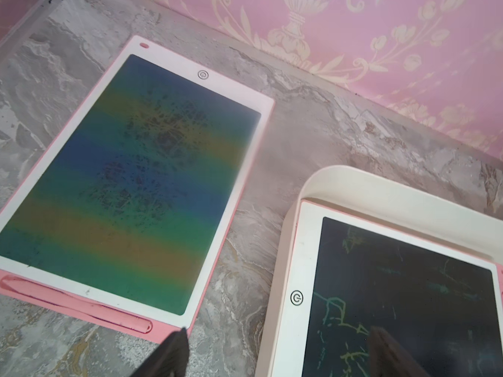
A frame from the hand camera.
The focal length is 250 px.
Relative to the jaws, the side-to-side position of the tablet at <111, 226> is 15.7 cm to the left.
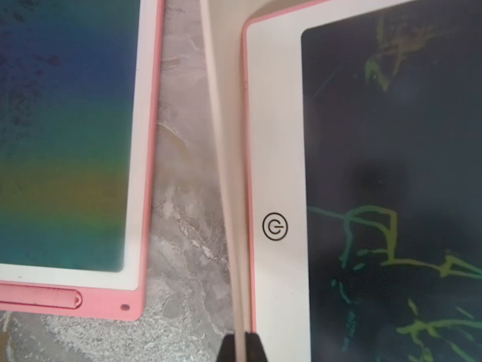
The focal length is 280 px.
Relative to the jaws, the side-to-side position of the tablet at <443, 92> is 7.8 cm to the right.
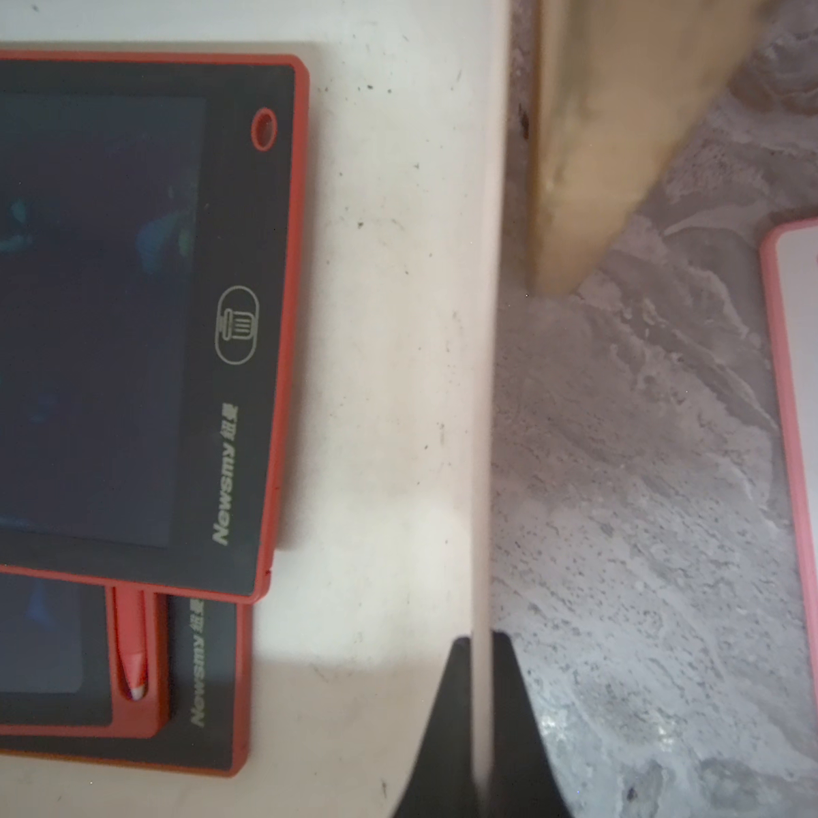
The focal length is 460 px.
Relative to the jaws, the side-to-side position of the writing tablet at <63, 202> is 11.6 cm to the left.
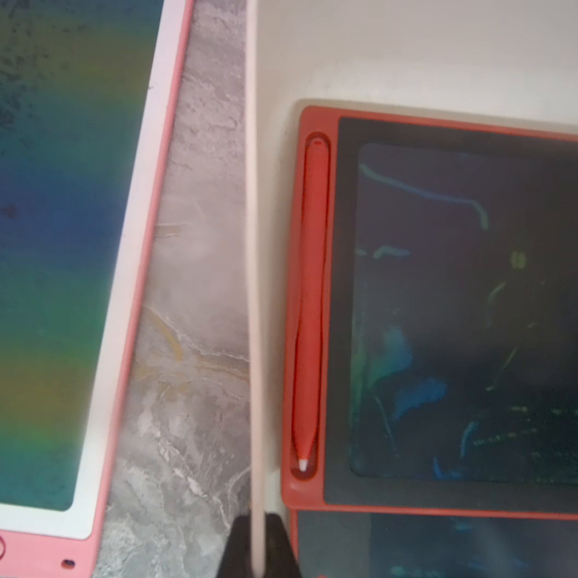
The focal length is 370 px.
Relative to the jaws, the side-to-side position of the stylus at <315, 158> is 2.2 cm to the right.
